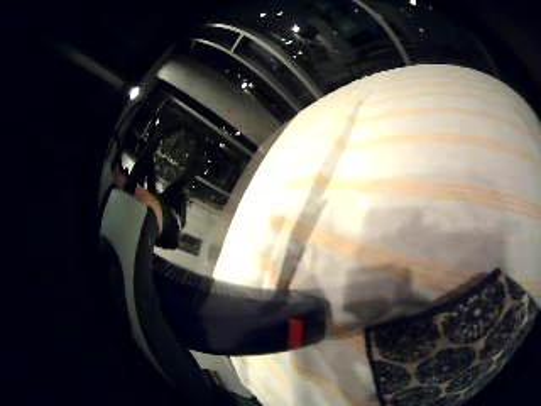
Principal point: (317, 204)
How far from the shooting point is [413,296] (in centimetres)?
8.9

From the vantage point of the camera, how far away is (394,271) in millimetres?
115

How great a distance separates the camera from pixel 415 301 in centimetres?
8.5

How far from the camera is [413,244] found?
0.114 m

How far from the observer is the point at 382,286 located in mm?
114

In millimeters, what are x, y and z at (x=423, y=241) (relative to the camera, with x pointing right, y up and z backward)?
(105, -36, -107)

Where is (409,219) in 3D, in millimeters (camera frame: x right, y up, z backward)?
(100, -15, -127)

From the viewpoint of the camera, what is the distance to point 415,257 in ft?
0.350

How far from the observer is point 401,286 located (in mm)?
102

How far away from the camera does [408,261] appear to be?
0.360 ft

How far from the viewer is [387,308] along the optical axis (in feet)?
0.322
